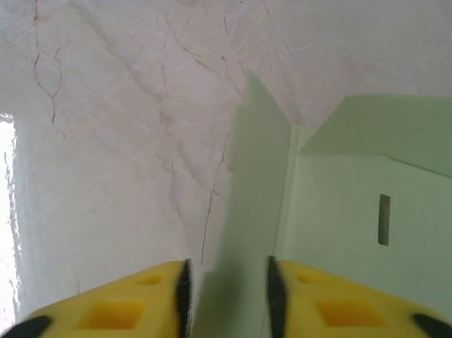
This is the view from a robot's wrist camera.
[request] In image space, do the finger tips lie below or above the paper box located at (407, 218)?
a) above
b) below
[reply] b
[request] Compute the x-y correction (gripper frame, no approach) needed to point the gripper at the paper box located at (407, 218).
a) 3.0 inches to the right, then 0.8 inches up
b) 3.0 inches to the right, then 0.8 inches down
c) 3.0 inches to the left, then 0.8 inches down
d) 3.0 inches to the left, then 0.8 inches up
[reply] b
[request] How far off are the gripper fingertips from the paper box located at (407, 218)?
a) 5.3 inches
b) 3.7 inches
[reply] b
